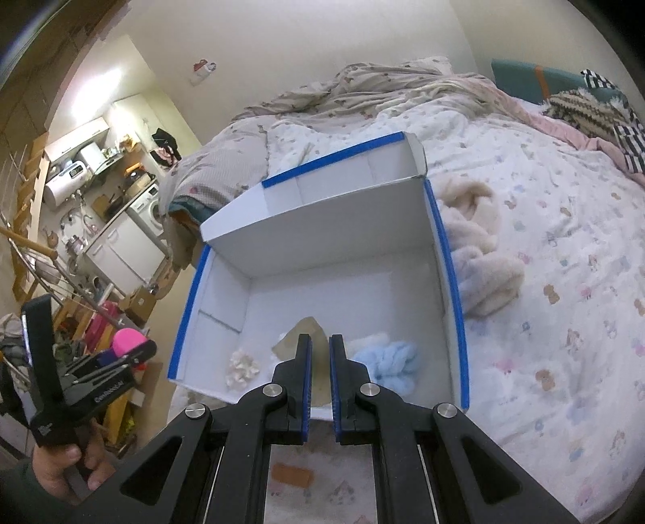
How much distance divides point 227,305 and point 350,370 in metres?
0.346

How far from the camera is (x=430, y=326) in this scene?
10.84 inches

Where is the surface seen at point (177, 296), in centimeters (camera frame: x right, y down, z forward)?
(-119.7, 13.8, 181.9)

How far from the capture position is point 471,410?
202 millimetres

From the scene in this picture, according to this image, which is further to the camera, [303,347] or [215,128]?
[215,128]

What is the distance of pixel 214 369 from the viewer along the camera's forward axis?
0.342m

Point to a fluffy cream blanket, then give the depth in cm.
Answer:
(480, 258), 25.4 cm

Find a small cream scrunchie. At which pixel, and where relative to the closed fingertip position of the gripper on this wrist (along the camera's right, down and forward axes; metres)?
[242,367], offset (-0.119, 0.095, 0.214)

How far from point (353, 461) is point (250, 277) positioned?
1.172ft

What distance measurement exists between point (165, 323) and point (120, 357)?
178.2cm

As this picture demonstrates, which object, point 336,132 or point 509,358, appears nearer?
point 509,358

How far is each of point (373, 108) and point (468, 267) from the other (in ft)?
3.889

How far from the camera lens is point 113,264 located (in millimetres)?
1876

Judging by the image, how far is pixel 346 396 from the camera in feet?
0.255

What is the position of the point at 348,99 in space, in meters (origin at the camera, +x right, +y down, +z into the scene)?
(0.154, -1.015, 1.127)

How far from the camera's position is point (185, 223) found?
619 mm

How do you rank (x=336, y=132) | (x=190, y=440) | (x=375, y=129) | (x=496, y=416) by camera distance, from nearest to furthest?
(x=190, y=440)
(x=496, y=416)
(x=375, y=129)
(x=336, y=132)

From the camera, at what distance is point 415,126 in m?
0.702

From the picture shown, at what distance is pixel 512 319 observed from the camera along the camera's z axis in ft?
0.780
